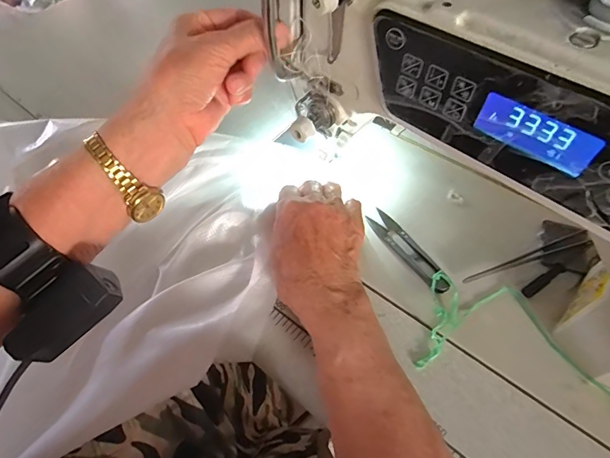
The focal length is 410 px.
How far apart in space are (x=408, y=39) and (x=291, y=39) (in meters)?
0.094

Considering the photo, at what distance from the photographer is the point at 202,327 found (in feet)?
1.085

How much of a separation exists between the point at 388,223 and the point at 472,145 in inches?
6.21

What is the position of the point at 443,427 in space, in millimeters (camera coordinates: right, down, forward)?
(97, 141, 297)

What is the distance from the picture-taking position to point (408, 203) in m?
0.406

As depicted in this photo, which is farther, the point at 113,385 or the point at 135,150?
the point at 113,385

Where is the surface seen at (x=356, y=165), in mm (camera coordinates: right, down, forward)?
(53, -66, 434)

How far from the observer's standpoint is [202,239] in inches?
14.55

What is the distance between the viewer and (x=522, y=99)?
20.6 cm

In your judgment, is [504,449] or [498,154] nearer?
[498,154]

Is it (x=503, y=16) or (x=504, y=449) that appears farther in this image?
(x=504, y=449)

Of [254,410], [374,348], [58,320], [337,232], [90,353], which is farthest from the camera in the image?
[254,410]

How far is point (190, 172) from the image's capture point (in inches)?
15.40

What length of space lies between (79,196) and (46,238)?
0.103 feet

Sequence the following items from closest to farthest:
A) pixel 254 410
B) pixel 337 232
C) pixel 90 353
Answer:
pixel 337 232
pixel 90 353
pixel 254 410

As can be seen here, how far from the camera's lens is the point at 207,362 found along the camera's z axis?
0.351 metres

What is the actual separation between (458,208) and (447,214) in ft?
0.041

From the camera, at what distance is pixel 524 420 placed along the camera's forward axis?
300 mm

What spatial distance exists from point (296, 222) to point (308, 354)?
0.342ft

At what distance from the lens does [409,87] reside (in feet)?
0.800

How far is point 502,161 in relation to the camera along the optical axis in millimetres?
235

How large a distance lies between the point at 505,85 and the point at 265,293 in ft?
0.752

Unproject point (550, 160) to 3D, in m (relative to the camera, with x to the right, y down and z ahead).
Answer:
(0.125, -0.035, 0.219)
